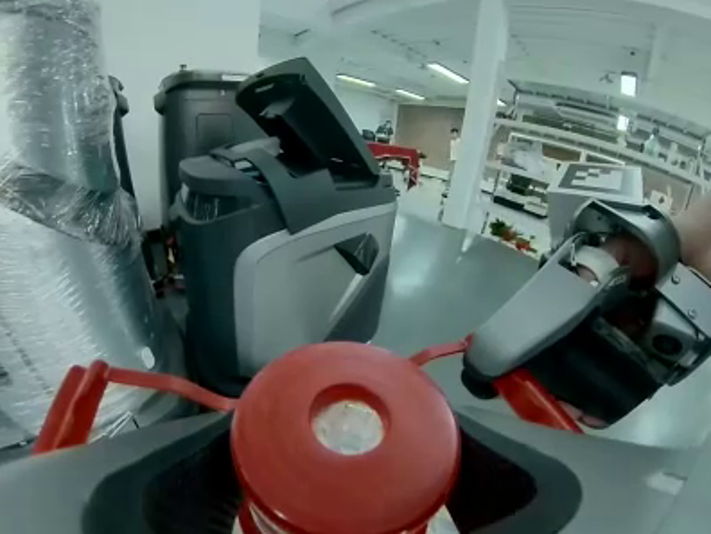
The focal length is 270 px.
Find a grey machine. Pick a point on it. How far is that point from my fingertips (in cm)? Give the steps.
Where the fingertips would meet: pixel (363, 402), depth ≈ 11.0 cm
Grey machine: pixel (284, 220), depth ≈ 53.4 cm
Forward = object depth - fingertip depth = 53.4 - 11.0 = 42.4 cm
Right of the fingertips ≈ -12.9 cm
Down from the fingertips ≈ -16.6 cm
Total distance = √(forward² + right² + down²) = √(42.4² + (-12.9)² + (-16.6)²) = 47.3 cm
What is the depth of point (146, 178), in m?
1.455
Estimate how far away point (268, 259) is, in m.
0.547
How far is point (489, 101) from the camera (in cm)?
189.0
